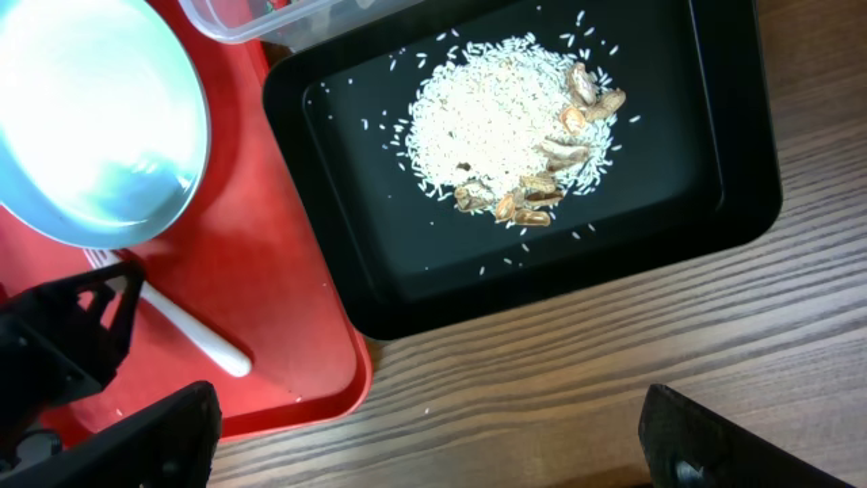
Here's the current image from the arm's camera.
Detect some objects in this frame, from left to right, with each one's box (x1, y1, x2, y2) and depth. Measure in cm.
1. red tray: [0, 0, 373, 445]; 32.8 cm
2. light blue plate: [0, 0, 210, 248]; 31.0 cm
3. white fork: [84, 249, 252, 377]; 34.4 cm
4. black baking tray: [263, 0, 782, 339]; 28.1 cm
5. white rice pile: [405, 34, 616, 201]; 28.2 cm
6. brown dried nut: [494, 194, 516, 222]; 29.6 cm
7. brown dried nut: [513, 209, 551, 226]; 29.7 cm
8. brown dried nut: [520, 176, 557, 192]; 28.8 cm
9. brown dried nut: [526, 191, 564, 209]; 29.2 cm
10. brown dried nut: [559, 106, 587, 136]; 27.6 cm
11. brown dried nut: [566, 62, 597, 107]; 27.1 cm
12. brown dried nut: [585, 89, 626, 122]; 27.2 cm

